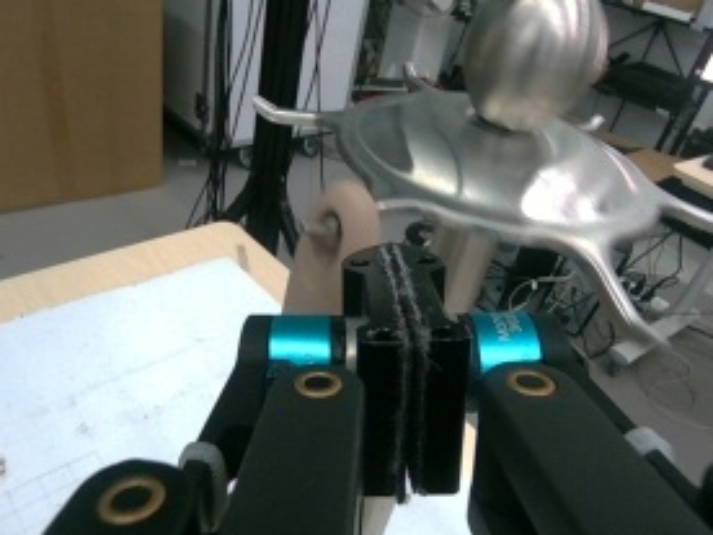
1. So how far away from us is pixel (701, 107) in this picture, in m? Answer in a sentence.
Pixel (701, 107) sits about 2.64 m away.
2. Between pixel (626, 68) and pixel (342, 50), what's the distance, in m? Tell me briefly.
1.38 m or so.
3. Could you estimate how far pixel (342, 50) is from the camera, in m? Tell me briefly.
About 2.35 m from the camera.
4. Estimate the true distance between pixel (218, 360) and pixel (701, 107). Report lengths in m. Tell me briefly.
Somewhere around 2.80 m.
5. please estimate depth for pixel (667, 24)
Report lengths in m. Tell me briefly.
Somewhere near 2.72 m.
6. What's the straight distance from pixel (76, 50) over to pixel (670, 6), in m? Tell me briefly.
2.41 m or so.
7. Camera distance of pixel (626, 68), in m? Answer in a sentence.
I'd estimate 2.71 m.
